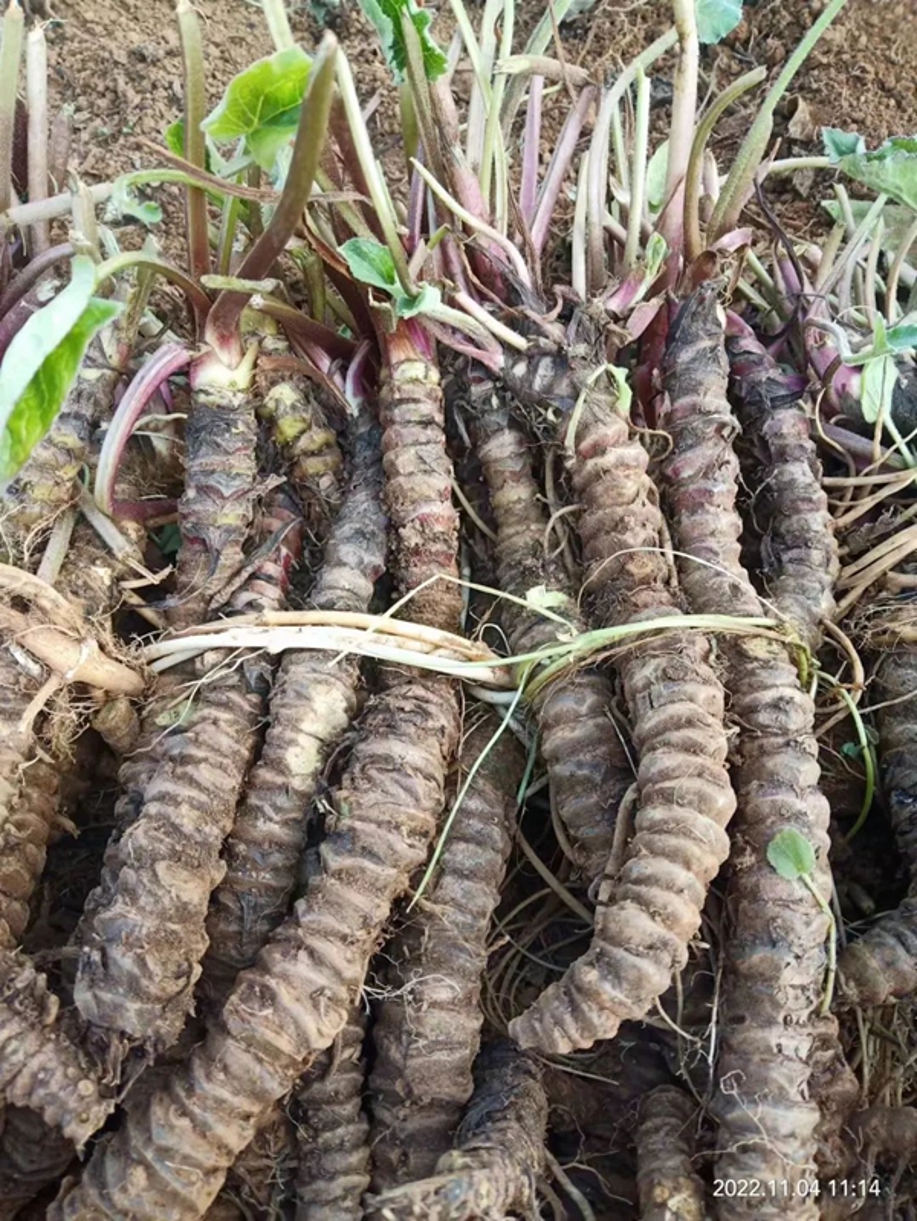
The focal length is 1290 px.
**Question:** Give your best guess for how wide the purple stem seen at (x=132, y=416) is. (Unit: cm) Leave out the unit.
**Answer:** 1.0

**Question:** Hey, how wide's the green leaf seen at (x=263, y=104)? (Unit: cm) Leave out the unit.
**Answer:** 3.6

**Question:** Which is nearer to us in this shot, the purple stem seen at (x=132, y=416) or the green leaf seen at (x=263, y=104)?
**Answer:** green leaf

